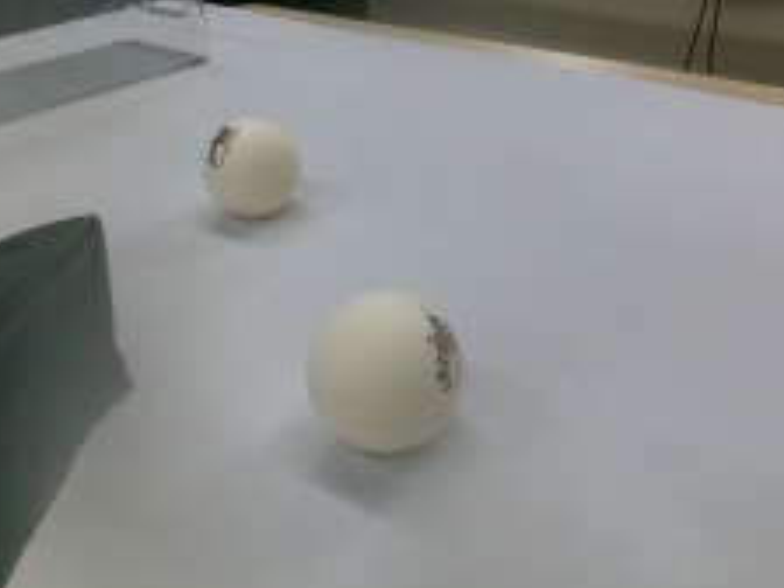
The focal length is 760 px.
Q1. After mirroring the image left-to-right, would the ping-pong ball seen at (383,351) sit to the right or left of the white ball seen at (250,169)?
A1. left

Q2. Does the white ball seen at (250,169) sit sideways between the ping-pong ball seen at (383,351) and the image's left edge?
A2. yes

